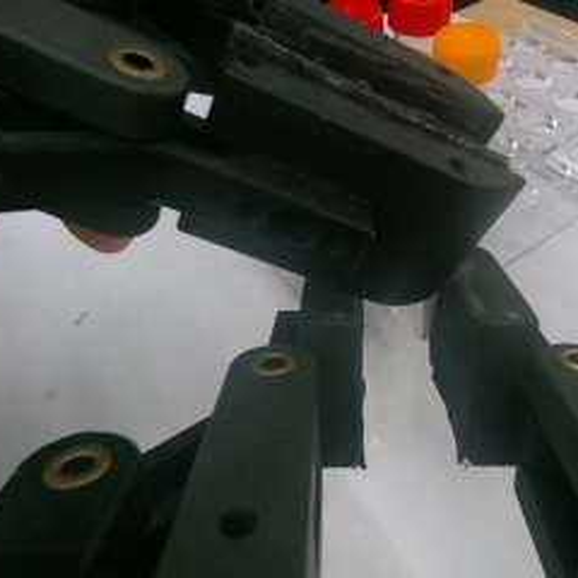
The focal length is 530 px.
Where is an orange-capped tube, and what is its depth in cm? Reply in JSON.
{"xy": [466, 42], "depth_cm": 15.8}
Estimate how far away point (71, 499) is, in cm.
6.5
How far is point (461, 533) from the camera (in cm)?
18.3
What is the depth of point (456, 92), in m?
0.07
